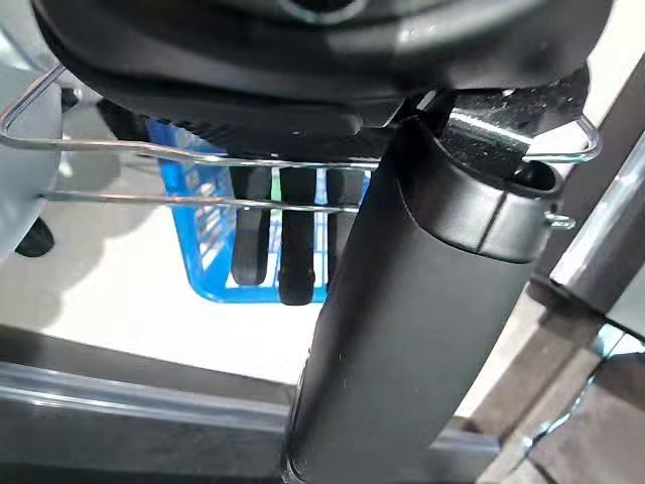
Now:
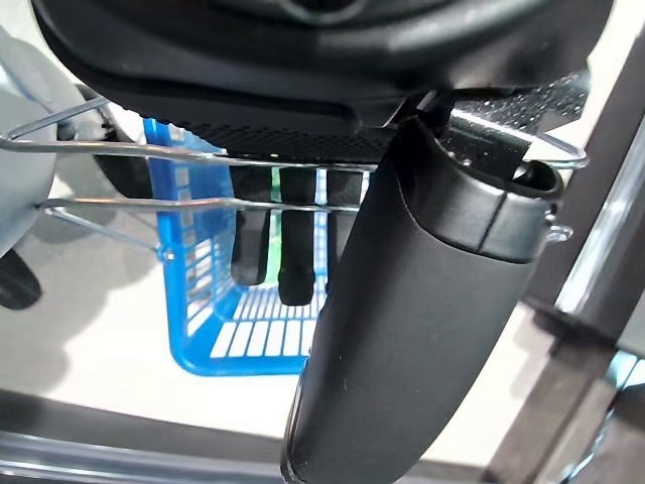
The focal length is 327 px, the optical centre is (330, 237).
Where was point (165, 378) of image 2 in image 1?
[173, 324]
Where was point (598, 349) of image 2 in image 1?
[587, 320]
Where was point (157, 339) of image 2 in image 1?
[165, 288]
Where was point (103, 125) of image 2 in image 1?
hidden
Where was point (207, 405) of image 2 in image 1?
[212, 351]
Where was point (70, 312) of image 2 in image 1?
[81, 258]
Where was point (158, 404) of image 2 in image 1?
[167, 347]
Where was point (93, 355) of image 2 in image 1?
[105, 300]
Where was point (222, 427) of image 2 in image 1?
[226, 370]
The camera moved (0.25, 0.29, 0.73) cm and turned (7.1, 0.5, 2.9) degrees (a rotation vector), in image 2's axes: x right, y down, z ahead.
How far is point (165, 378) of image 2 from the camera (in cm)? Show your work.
In image 1: (173, 324)
Lens distortion: small
Without the rotation = (173, 324) rotated by (-7.1, -0.5, -2.9) degrees = (168, 378)
Shift in x = 168 - 165 = 3 px, too small to triangulate
Depth: about 59.2 cm
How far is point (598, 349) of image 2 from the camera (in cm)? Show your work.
In image 1: (587, 320)
Lens distortion: small
Without the rotation = (587, 320) rotated by (-7.1, -0.5, -2.9) degrees = (597, 350)
Shift in x = 597 - 598 = -1 px, too small to triangulate
Depth: about 95.5 cm
